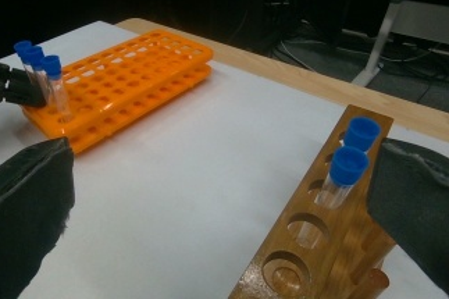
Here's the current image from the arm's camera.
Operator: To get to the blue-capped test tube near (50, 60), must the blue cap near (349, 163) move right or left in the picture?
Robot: Left
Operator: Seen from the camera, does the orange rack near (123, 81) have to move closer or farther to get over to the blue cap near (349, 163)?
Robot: Closer
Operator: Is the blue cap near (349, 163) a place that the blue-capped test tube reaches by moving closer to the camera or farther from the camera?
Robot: Closer
